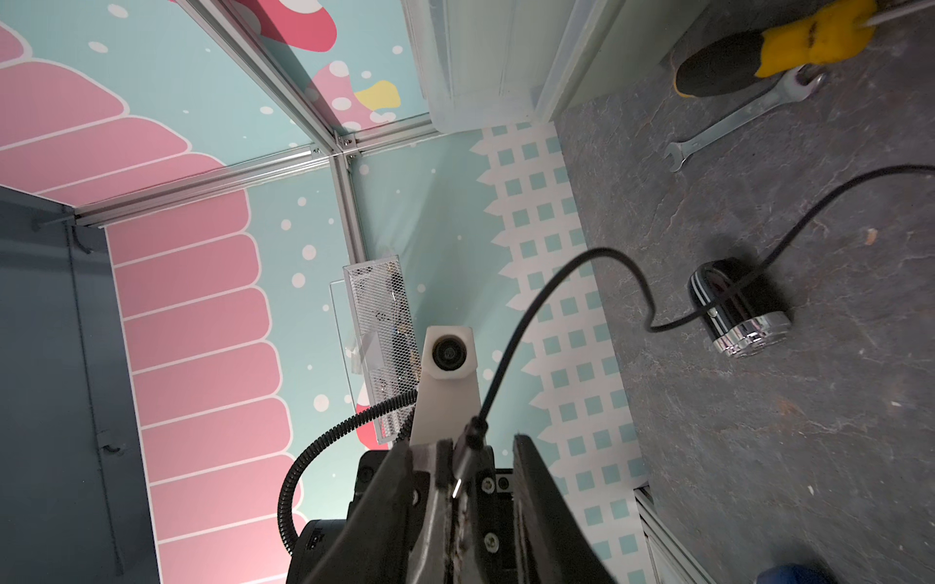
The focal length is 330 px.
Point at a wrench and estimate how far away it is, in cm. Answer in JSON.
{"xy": [790, 92], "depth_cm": 19.7}
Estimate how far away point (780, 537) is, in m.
0.289
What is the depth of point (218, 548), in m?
0.645
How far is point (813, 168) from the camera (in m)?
0.199
